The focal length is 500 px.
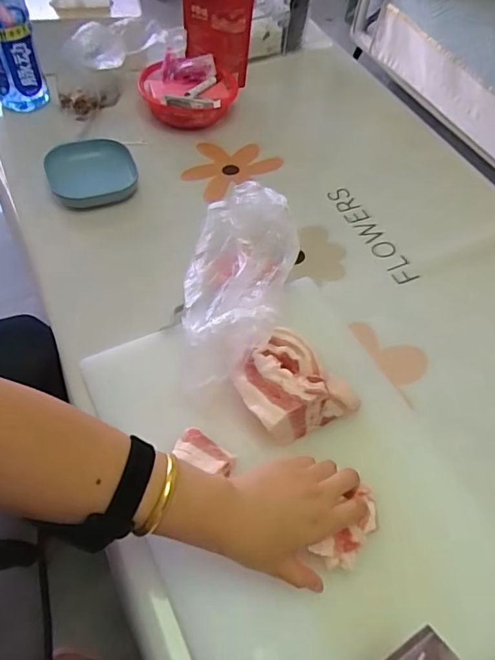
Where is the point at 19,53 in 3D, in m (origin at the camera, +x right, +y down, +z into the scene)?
(-0.371, -0.450, 0.809)

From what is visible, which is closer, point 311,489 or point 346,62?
point 311,489

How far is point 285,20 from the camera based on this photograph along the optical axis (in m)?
1.04

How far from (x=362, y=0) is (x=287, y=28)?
895 millimetres

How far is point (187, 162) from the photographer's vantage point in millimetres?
849

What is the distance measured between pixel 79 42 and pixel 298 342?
617 mm

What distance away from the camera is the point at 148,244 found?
73.0cm

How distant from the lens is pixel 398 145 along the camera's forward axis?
878 millimetres

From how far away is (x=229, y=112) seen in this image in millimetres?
929

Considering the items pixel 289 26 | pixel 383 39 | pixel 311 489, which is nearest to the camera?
pixel 311 489

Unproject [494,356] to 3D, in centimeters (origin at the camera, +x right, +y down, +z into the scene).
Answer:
(32.6, 3.5, 65.6)

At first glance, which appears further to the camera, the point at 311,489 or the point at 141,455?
the point at 311,489

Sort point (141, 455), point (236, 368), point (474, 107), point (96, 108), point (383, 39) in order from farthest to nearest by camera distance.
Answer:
point (383, 39) > point (474, 107) > point (96, 108) > point (236, 368) > point (141, 455)

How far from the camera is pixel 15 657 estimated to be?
1.470 ft

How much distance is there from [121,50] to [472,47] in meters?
1.08

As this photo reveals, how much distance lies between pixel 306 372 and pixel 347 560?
18.8 centimetres

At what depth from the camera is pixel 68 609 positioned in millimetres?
823

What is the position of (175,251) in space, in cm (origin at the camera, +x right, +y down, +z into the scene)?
(-10.4, -11.3, 71.7)

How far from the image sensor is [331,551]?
0.45 meters

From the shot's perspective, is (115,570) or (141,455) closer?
(141,455)

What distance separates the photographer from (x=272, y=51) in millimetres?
1076

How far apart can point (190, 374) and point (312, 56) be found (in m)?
0.88

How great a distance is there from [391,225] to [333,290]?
181 millimetres
